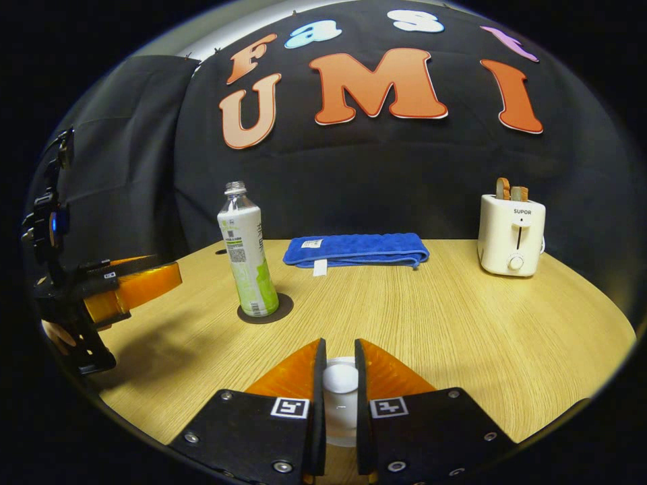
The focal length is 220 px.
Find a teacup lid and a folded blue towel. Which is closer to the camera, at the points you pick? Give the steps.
Teacup lid: at (341, 378), depth ≈ 10.3 cm
Folded blue towel: at (356, 250), depth ≈ 52.3 cm
Comparison: 10.3 < 52.3
Closer to the camera: teacup lid
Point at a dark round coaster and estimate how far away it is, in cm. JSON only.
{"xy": [283, 307], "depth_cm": 32.6}
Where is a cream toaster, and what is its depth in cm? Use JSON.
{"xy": [512, 234], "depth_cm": 30.1}
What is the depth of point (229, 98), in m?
0.546
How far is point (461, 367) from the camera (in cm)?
16.3
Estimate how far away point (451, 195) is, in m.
0.524
